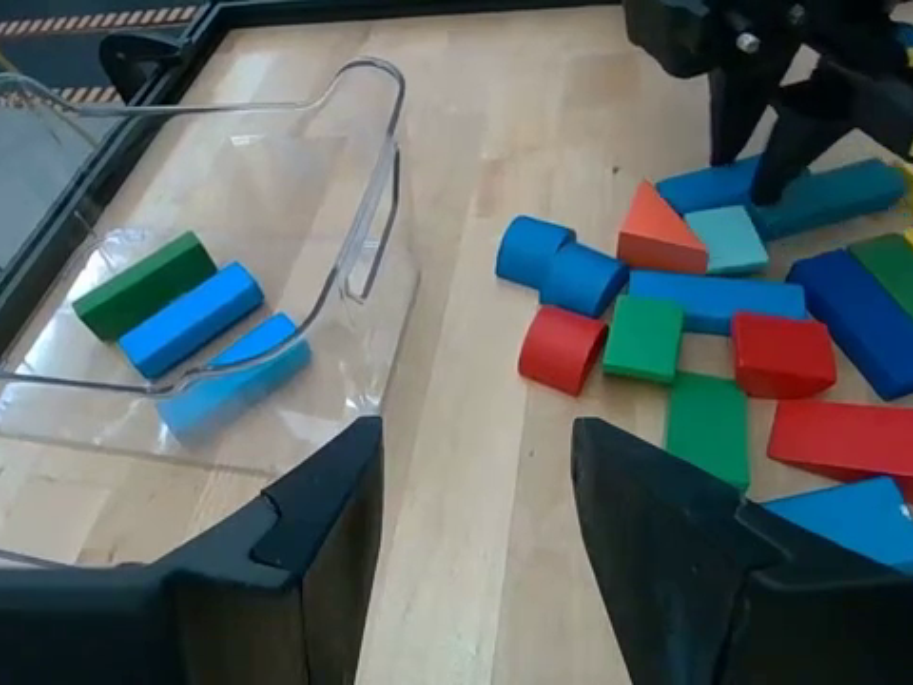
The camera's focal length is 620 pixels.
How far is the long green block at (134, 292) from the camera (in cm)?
32.6
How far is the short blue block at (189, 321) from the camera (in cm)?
31.0
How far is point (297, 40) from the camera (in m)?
0.507
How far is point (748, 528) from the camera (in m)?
0.066
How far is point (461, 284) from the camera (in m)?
0.324
